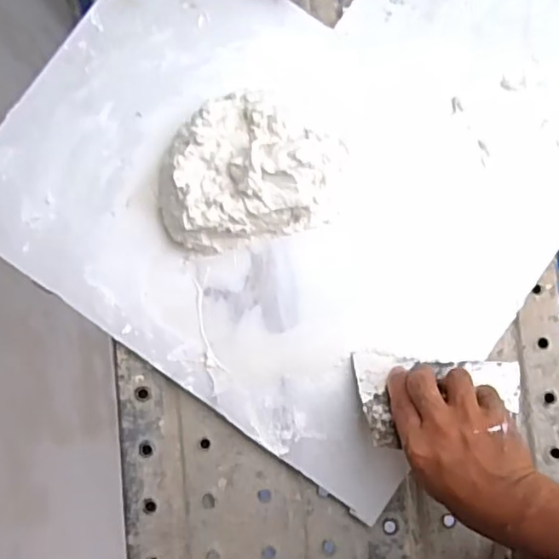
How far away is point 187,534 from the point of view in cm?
59.5

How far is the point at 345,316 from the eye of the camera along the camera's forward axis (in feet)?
1.95

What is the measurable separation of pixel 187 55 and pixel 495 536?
1.693 feet

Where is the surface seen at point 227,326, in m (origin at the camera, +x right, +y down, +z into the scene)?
(-0.048, 0.045, 0.597)

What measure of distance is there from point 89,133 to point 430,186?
13.17 inches

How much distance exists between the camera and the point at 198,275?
60.4 cm

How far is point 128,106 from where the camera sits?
63.3cm

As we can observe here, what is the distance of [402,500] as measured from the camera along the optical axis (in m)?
0.59

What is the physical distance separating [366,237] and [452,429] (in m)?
0.21

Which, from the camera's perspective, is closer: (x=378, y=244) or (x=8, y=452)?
(x=378, y=244)

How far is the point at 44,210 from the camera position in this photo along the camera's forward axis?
0.62 meters

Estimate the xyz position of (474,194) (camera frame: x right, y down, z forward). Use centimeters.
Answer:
(19.0, -8.2, 60.9)

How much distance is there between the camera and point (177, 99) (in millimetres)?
629

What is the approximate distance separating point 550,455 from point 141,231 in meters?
0.44

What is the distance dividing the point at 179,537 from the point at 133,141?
38.1 centimetres

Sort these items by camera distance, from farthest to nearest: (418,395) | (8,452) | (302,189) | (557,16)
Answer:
(8,452), (557,16), (302,189), (418,395)

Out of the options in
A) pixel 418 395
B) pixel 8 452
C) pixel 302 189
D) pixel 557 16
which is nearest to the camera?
pixel 418 395

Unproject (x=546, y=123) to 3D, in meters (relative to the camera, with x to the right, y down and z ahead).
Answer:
(0.262, -0.153, 0.611)

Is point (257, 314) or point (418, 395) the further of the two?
point (257, 314)

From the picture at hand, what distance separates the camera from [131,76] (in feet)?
2.09

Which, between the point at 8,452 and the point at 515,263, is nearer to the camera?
the point at 515,263

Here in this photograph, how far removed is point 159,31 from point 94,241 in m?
0.22

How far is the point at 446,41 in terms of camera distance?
62.5cm
